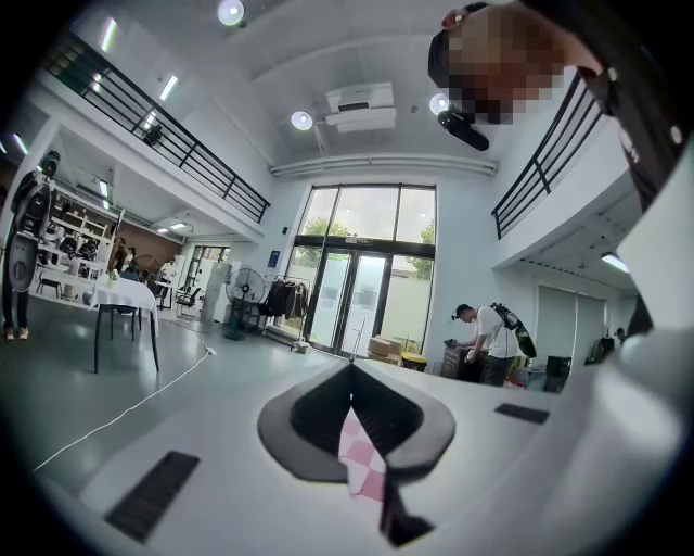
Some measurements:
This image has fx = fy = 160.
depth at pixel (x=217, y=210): 299.7 centimeters
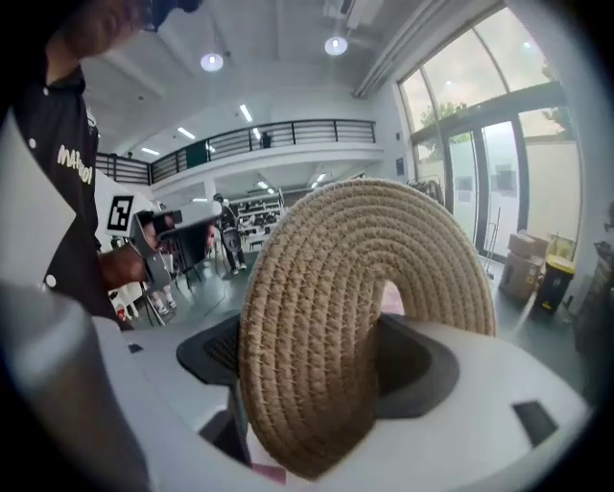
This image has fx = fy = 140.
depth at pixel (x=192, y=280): 276.5 centimeters
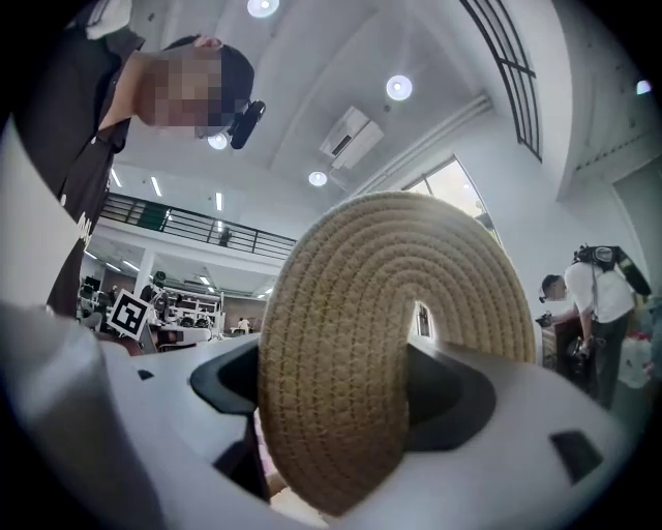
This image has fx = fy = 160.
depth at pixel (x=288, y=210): 541.4 centimeters
